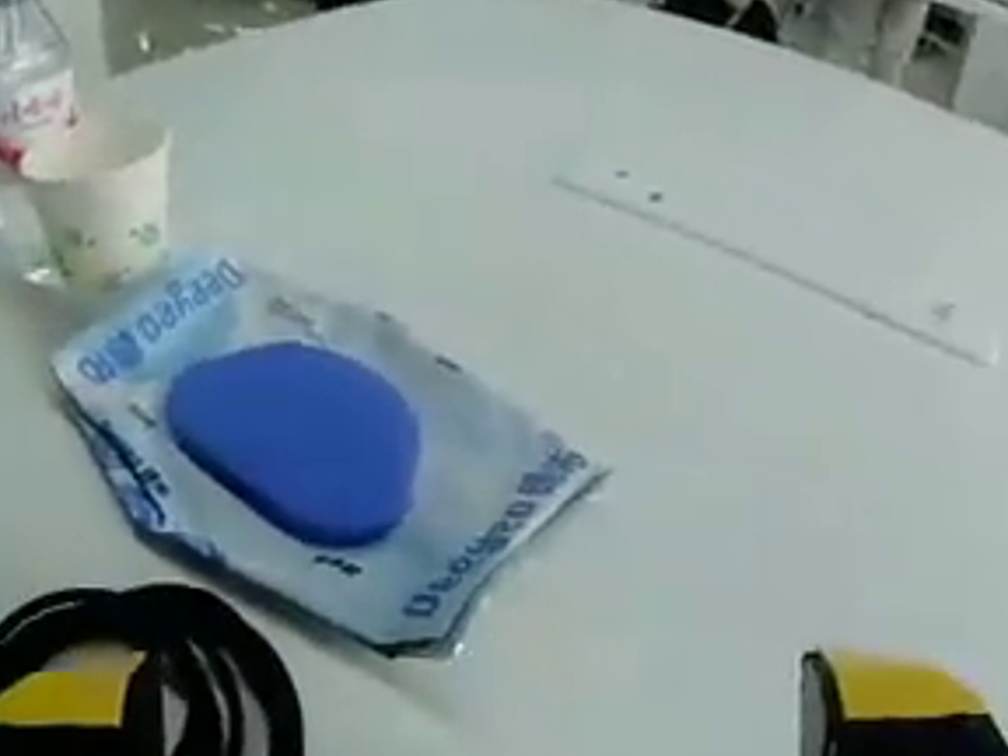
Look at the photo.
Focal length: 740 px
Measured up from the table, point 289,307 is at 1.5 centimeters.
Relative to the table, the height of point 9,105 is 10.4 centimeters.
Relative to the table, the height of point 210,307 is 1.6 centimeters.
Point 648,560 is 0.0 centimeters above the table.
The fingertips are 8.7 centimeters off the table.
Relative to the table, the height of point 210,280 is 2.2 centimeters.
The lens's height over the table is 20.9 centimeters.
